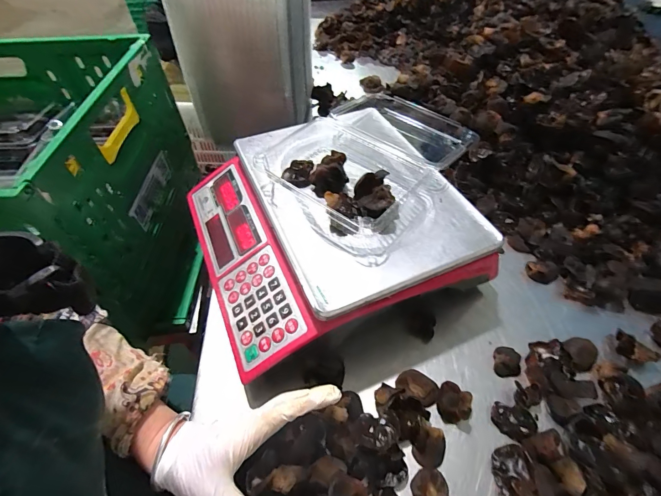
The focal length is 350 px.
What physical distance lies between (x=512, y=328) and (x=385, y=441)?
21.6cm

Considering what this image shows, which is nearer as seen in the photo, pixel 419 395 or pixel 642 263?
pixel 419 395

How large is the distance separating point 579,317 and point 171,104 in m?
0.739

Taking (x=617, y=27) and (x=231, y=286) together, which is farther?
(x=617, y=27)

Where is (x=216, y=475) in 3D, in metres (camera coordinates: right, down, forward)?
(-0.093, 0.185, 0.283)

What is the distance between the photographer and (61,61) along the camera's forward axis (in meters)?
0.612

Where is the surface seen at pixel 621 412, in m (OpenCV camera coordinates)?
(0.289, 0.164, 0.347)

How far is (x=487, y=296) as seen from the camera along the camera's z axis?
1.503 feet

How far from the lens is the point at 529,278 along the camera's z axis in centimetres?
47.4

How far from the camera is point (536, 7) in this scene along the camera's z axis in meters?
0.632

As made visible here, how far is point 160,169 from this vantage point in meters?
0.611

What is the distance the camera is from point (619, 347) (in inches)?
16.01

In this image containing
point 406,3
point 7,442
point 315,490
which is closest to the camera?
point 7,442

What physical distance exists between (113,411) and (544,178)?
600mm

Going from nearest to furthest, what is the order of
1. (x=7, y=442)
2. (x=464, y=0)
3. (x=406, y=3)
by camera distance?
1. (x=7, y=442)
2. (x=464, y=0)
3. (x=406, y=3)

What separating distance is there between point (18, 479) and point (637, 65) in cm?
84.0

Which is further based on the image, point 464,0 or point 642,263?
point 464,0

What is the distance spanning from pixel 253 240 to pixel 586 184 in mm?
470

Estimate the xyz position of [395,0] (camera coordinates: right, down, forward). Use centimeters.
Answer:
(17.6, -67.2, 94.6)

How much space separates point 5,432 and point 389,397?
29.1 centimetres

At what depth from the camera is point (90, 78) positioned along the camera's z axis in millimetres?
642

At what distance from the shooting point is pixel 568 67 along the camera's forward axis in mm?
558

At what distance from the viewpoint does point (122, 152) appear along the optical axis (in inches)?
19.94
